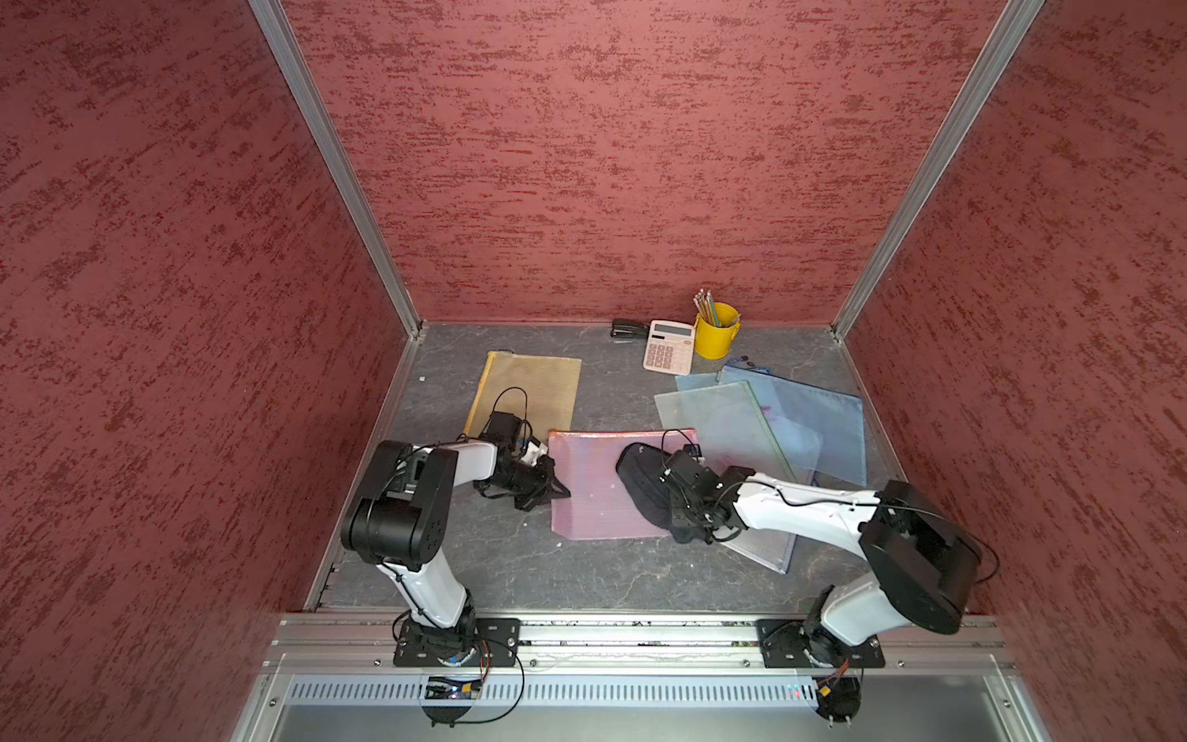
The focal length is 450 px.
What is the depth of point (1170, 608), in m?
0.54
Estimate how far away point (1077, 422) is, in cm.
64.1
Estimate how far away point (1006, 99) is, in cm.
76.2
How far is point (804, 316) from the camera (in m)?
1.25
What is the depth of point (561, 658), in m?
0.74
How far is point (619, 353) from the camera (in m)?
1.17
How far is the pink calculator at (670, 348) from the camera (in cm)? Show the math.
Edges: (646, 345), (695, 350)
Physical size: about 12.6 cm
Size in the image = sqrt((695 - 646)^2 + (350 - 345)^2) = 49 px
Depth = focal length * physical size / size in the image = 450 * 12.6 / 49 = 115.7 cm
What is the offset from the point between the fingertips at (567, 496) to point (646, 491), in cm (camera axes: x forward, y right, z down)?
-0.6, 16.2, -1.2
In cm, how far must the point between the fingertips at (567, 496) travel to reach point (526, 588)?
18.6
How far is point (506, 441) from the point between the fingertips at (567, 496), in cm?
20.3
